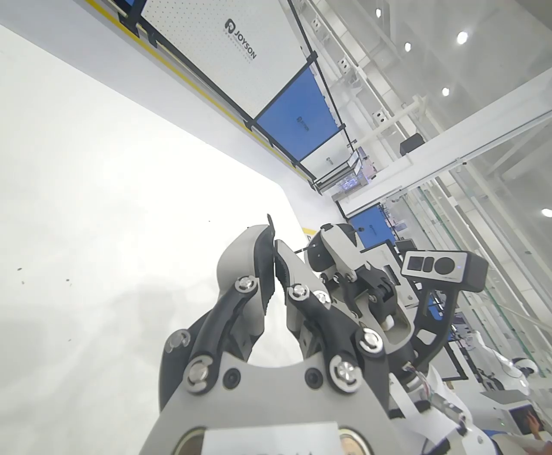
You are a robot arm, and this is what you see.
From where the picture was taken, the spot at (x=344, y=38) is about 393 cm away.
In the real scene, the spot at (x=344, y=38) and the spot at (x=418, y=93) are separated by 191 cm, point to point.
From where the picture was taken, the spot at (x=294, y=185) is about 277 cm away.
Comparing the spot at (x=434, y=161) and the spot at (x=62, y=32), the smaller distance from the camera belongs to the spot at (x=62, y=32).
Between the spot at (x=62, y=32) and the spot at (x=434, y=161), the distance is 394 cm.
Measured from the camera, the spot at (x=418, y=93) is 361 cm away.
